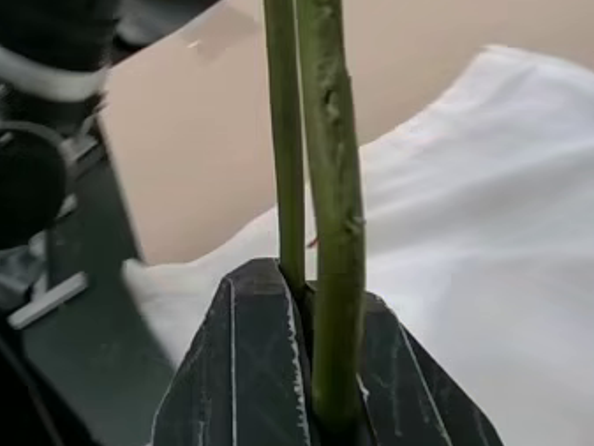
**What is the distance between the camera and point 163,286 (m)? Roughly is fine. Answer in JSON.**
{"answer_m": 0.37}

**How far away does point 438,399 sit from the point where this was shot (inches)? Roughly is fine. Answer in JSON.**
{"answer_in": 3}

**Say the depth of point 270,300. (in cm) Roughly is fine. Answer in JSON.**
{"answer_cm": 8}

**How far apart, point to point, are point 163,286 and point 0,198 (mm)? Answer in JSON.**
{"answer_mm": 108}

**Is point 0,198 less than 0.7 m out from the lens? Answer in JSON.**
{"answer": true}

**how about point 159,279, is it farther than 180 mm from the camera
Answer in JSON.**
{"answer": true}

